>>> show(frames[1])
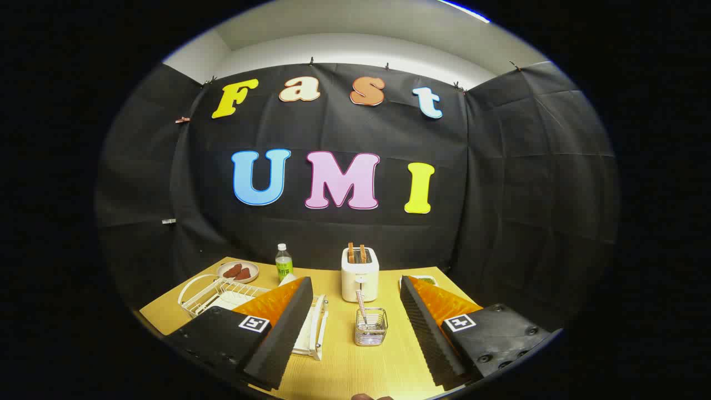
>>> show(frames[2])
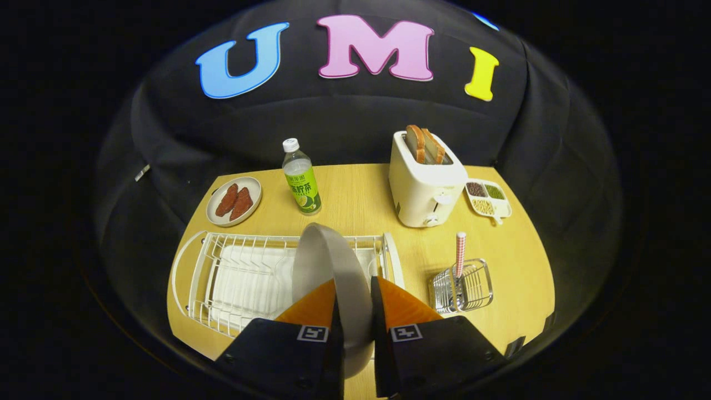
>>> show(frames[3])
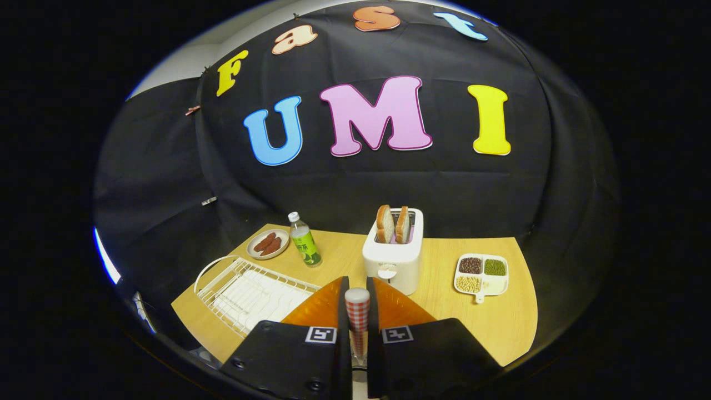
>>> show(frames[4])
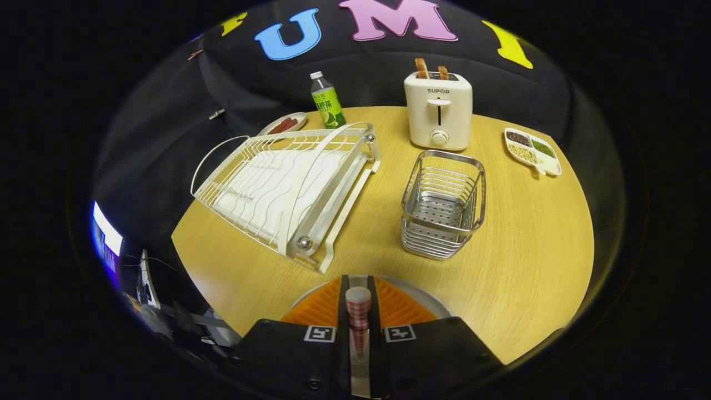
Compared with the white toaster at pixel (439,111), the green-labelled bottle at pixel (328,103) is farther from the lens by 12.8 centimeters.
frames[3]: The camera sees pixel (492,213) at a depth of 58.6 centimeters.
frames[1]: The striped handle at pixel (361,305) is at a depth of 38.8 centimeters.
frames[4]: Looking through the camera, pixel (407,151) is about 34.0 centimeters away.
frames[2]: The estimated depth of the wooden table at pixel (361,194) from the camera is 49.1 centimeters.
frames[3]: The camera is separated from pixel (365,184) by 65.9 centimeters.
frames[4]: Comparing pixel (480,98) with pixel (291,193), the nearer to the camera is pixel (291,193).
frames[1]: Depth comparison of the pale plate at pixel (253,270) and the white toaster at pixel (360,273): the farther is the pale plate.
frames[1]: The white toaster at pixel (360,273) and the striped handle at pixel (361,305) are 14.3 centimeters apart.
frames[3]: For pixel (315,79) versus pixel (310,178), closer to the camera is pixel (315,79).
